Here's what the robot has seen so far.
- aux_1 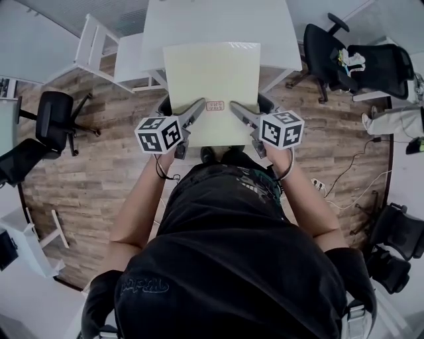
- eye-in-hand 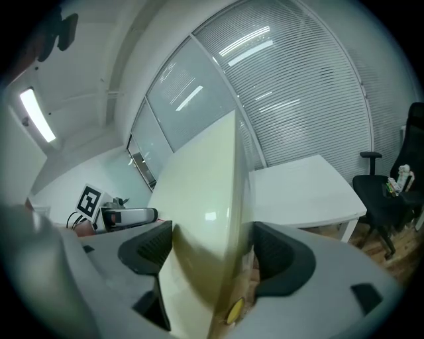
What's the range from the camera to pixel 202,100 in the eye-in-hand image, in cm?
About 84.4 cm.
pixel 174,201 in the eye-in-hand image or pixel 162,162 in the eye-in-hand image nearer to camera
The nearer one is pixel 174,201 in the eye-in-hand image.
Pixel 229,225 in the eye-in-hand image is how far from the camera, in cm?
About 7.3 cm from the camera.
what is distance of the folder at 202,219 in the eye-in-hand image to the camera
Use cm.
9.1 cm or so.
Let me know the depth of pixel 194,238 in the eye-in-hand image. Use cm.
The depth is 8.5 cm.
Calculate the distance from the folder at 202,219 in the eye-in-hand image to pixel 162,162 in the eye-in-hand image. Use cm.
They're about 168.6 cm apart.
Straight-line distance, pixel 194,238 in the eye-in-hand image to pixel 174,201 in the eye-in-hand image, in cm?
~5.9 cm
